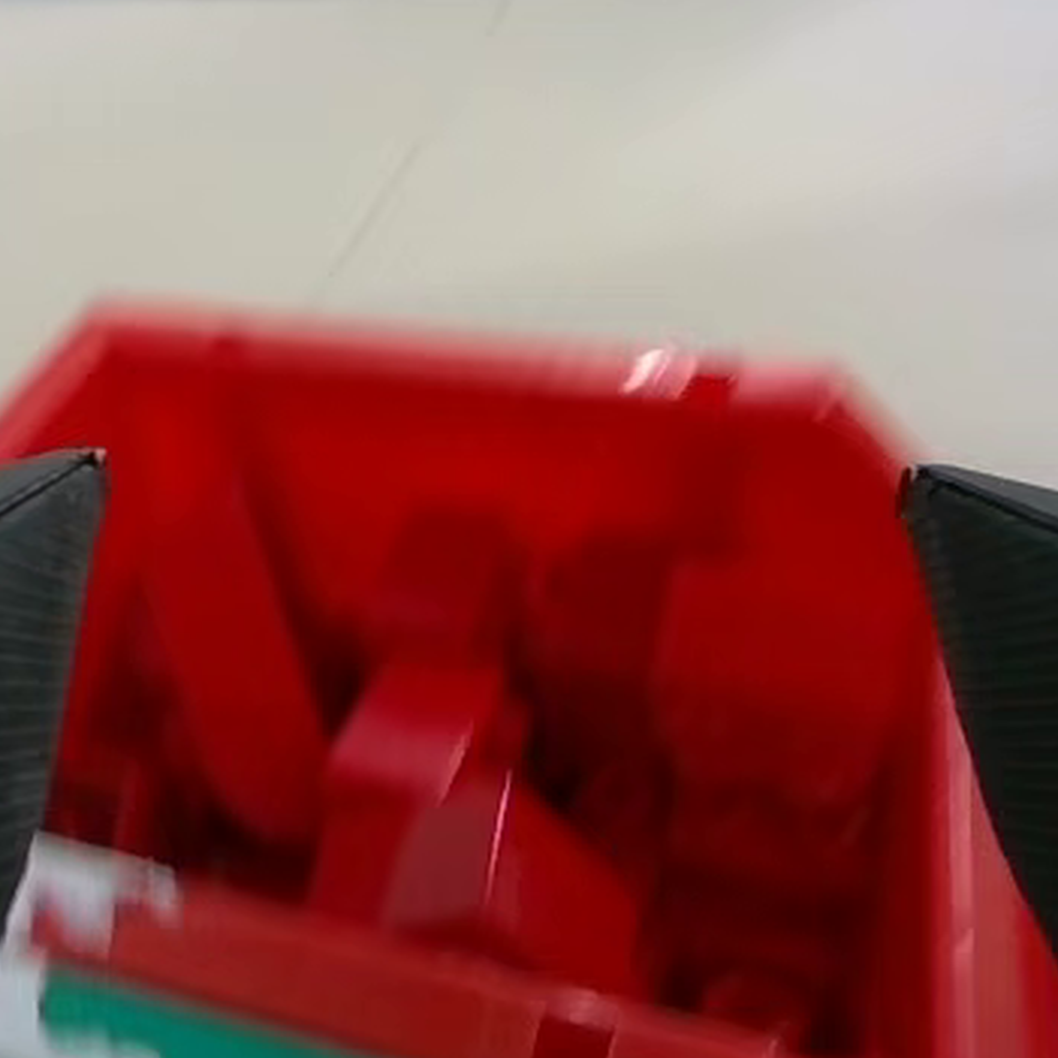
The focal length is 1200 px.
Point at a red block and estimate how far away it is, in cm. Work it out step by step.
Location: (233, 670)
Edge pixels: (179, 517), (290, 842)
Span in the image = sqrt((290 - 179)**2 + (842 - 517)**2) = 343 px
Real span ~ 6.0 cm
Depth = focal length * real span / span in the image = 1200 * 6.0 / 343 = 21.0 cm
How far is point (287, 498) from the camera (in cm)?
22.3
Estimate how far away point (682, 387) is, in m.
0.190
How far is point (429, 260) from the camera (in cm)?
39.2
